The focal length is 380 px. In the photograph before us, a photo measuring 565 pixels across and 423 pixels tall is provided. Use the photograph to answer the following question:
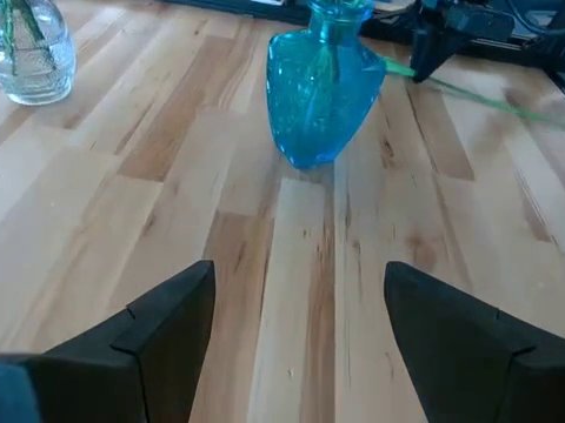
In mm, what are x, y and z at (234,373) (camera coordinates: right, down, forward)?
(-25, 84, 196)

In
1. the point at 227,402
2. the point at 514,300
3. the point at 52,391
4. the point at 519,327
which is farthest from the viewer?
the point at 514,300

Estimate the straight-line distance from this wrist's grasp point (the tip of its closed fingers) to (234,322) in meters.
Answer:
0.12

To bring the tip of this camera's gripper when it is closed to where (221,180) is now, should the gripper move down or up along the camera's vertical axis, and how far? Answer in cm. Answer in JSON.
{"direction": "up", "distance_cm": 4.4}

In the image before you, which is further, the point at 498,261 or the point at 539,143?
the point at 539,143

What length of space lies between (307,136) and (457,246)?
13.9 centimetres

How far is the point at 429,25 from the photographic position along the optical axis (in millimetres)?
430

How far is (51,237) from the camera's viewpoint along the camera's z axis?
0.24 m

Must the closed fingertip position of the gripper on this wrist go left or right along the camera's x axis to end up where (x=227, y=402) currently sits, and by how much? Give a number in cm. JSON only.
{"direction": "left", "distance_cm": 3.3}

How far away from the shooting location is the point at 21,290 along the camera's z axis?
208 mm

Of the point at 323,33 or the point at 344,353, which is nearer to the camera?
the point at 344,353

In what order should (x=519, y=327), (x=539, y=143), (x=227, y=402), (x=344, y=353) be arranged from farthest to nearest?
(x=539, y=143) → (x=344, y=353) → (x=227, y=402) → (x=519, y=327)

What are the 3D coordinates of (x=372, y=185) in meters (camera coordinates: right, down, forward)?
(0.075, -0.022, 0.323)

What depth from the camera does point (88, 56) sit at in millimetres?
404

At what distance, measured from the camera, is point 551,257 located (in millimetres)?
295

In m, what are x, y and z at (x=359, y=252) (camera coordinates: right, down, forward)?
(0.053, 0.028, 0.268)

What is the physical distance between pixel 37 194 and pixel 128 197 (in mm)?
62

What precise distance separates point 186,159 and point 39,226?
0.12 m

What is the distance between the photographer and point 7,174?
0.27 metres

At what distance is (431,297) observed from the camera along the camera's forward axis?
83 millimetres

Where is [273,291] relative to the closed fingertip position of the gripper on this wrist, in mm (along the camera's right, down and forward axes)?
(-12, 29, 124)

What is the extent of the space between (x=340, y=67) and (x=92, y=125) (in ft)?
0.70

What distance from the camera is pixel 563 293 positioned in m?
0.27

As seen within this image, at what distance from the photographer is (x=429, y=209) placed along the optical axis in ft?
1.02

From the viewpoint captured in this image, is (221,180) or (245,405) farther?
(221,180)

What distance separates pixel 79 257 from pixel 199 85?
0.774 feet

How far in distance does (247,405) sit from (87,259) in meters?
0.13
